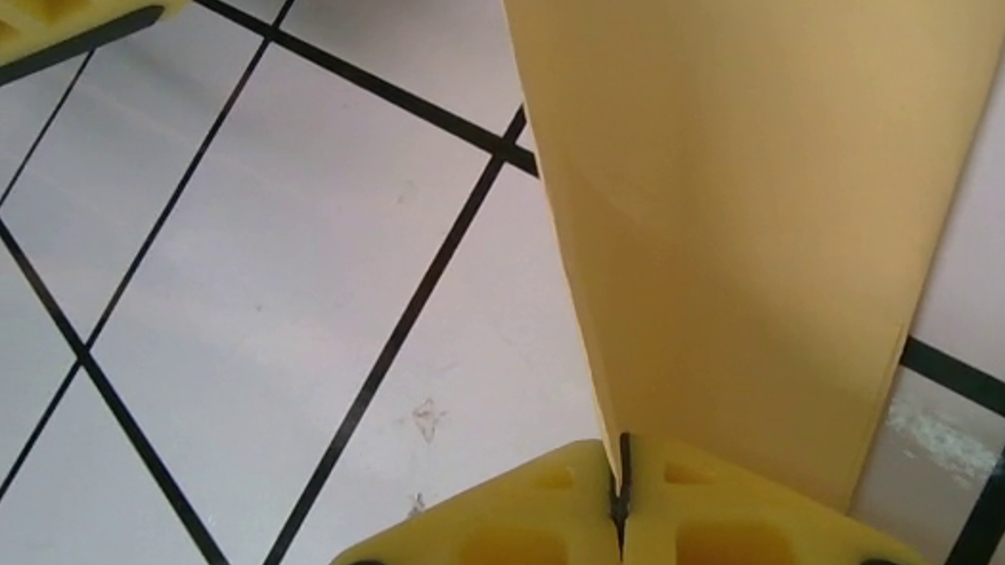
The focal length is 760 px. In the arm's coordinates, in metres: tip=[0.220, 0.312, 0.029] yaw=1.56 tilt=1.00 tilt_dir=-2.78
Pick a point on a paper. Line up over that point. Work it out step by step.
Paper: pixel (760, 62)
Where the gripper would land: (688, 492)
Error right in the picture ≈ 0.019 m
Error up in the picture ≈ 0.064 m
Picture right, in the arm's axes = (cos(yaw), sin(yaw)) = (cos(1.56), sin(1.56)) = (0.011, 1.000)
Picture up, in the arm's axes = (-sin(yaw), cos(yaw)) = (-1.000, 0.011)
Move = error right · picture right + error up · picture up = 0.019 · (0.011, 1.000) + 0.064 · (-1.000, 0.011) = (-0.064, 0.020) m
Target = tip + move = (0.220, 0.312) + (-0.064, 0.020) = (0.156, 0.332) m
Distance to move = √((-0.064)² + 0.020²) = 0.067 m
Already lined up (within 0.02 m)? 0.067 ≥ 0.02, so no
